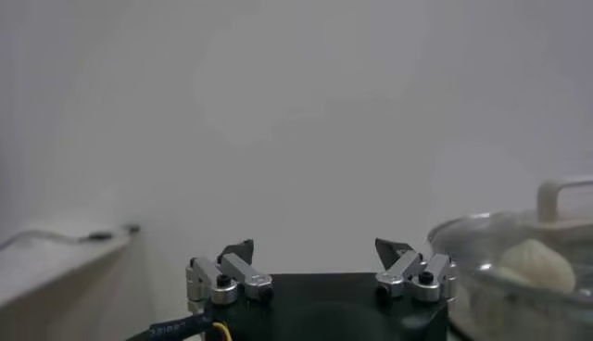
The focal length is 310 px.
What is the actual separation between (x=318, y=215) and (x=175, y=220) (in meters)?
0.283

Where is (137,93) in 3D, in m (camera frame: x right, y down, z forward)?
(-0.315, -0.156, 0.589)

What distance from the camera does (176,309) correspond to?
2.006 feet

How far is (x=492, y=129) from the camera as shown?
602 millimetres

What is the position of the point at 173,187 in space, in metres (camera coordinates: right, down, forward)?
(-0.248, 0.028, 0.599)

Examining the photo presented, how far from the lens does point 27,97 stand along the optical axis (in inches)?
23.04

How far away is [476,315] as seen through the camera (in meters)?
0.255

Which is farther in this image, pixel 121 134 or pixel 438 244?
pixel 121 134

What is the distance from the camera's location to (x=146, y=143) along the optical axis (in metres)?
0.593

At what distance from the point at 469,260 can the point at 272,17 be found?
21.24 inches

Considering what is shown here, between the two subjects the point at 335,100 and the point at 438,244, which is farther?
the point at 335,100

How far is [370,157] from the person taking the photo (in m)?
0.601

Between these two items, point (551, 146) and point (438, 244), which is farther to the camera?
point (551, 146)

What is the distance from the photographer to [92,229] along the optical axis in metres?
0.600

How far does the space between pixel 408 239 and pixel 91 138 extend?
0.659m

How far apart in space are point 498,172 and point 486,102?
0.143m

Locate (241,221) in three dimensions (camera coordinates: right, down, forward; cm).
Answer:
(-11.5, 9.6, 60.5)

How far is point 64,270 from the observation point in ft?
1.355

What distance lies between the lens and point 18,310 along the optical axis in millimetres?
601

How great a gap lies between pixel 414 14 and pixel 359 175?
33.8cm

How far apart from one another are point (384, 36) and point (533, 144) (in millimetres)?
367
